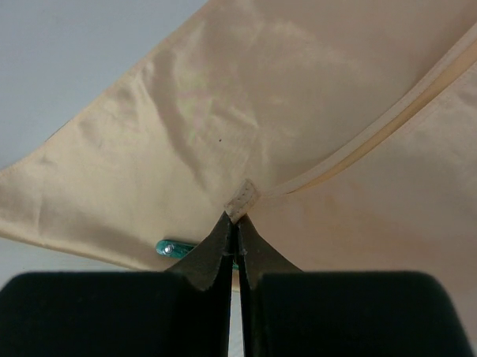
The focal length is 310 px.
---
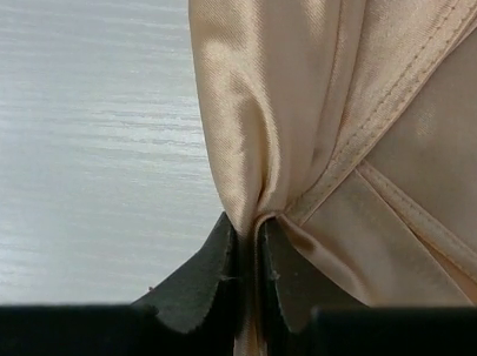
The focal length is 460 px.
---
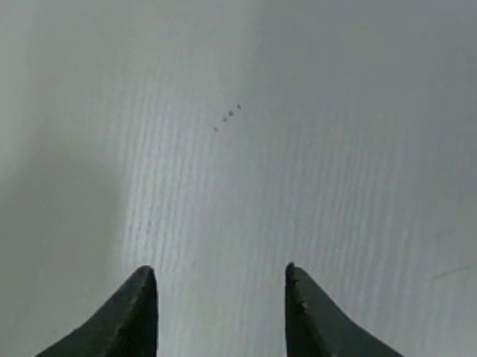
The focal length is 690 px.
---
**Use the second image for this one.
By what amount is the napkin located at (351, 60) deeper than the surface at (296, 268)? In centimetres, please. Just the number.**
3.0

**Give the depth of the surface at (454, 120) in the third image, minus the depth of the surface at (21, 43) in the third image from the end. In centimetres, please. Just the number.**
-8.1

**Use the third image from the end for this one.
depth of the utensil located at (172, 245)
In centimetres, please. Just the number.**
24.5

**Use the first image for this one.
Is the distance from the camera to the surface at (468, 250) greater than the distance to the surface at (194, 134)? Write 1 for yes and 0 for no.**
0

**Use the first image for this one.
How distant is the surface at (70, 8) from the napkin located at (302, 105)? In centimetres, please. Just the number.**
25.8

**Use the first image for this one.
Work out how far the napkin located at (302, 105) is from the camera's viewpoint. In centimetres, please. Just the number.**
24.0

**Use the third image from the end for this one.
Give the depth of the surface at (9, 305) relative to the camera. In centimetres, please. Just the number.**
3.3

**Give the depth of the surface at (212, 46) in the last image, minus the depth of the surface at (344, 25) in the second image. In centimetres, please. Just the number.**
12.5

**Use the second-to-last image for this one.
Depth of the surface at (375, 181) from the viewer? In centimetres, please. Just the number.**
14.2

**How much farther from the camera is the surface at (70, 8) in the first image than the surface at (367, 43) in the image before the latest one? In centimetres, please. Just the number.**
17.5

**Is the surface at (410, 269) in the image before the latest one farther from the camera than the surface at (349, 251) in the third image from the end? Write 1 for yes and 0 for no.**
0

